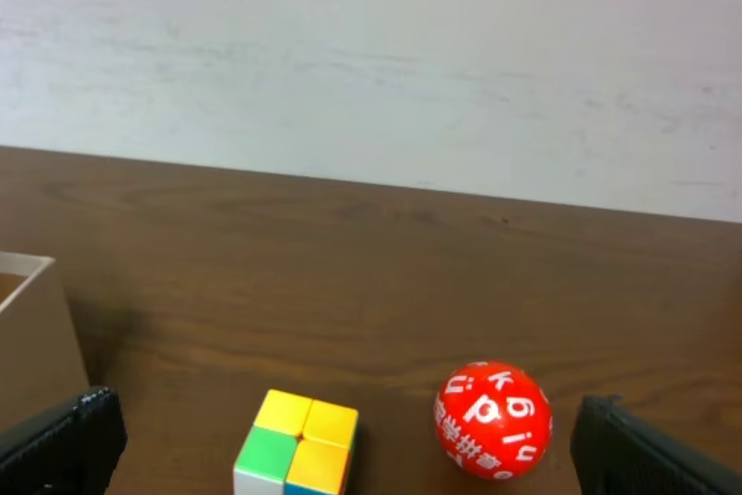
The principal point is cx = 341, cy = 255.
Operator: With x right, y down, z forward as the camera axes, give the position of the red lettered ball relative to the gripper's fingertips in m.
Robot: 0.078, 0.049, 0.146
